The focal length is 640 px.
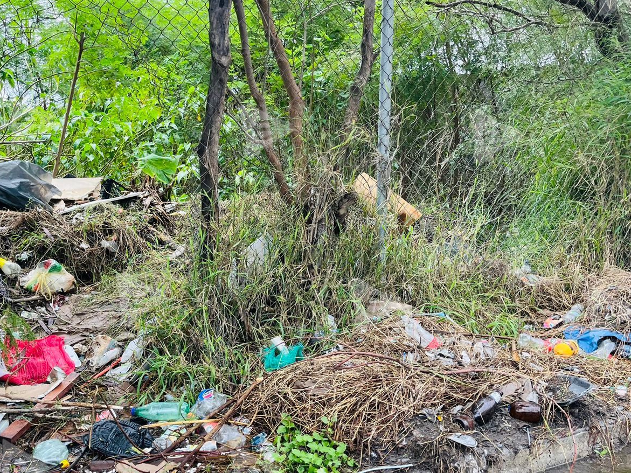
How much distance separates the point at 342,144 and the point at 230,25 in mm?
997

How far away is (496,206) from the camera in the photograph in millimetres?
4441

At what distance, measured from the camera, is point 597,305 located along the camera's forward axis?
3.77 m

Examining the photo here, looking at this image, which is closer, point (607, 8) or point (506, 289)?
point (506, 289)

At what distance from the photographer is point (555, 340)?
350 cm

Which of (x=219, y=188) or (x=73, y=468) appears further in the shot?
(x=219, y=188)

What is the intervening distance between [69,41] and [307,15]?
2.79 meters

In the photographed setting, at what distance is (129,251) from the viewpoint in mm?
4239

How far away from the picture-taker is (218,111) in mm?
2920

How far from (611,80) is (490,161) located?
1265mm

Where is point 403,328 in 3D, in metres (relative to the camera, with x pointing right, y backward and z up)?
(0.42, -3.07, -0.44)

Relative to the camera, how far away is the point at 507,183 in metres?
4.51

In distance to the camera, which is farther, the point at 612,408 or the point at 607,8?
the point at 607,8

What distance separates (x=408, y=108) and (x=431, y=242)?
3.18ft

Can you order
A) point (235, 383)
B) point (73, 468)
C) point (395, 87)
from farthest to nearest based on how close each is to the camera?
1. point (395, 87)
2. point (235, 383)
3. point (73, 468)

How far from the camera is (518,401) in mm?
2628

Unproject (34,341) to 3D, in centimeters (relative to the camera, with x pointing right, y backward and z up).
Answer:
(-123, -272, -46)

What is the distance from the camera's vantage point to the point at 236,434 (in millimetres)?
2402

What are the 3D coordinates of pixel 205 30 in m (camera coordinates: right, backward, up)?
(-0.65, -3.67, 1.20)

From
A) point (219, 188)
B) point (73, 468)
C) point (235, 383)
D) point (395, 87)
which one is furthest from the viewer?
point (395, 87)

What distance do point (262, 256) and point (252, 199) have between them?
0.32 m

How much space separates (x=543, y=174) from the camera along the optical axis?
4.68m

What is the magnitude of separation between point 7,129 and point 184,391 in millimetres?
3049
